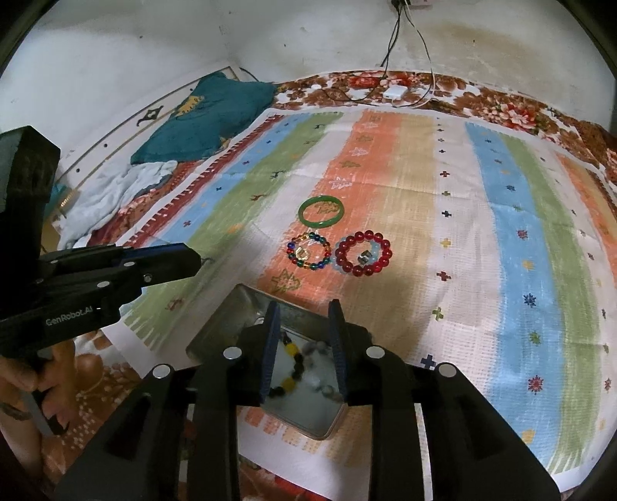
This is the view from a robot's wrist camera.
Input: Relative to the camera, is the metal tray at x=220, y=328 farther off than the teal garment at x=204, y=120?
Output: no
Input: How far back is point x=294, y=56 relative to point x=417, y=228, as seen by the camera?
Output: approximately 55.6 cm
Input: Which one's further back, point x=374, y=132 or point x=465, y=333?
Output: point x=374, y=132
Input: Estimate how far from the lens point x=304, y=126 is.
Output: approximately 64.5 cm
Input: Tell me how far into the scene point x=302, y=257 sits, measured from the camera.
Output: approximately 32.2 cm
Input: what's the real distance the teal garment at x=204, y=120 to point x=302, y=257
Output: approximately 68.9 cm
Input: Give me the range from the camera to point x=122, y=361.
Output: approximately 24.0 cm
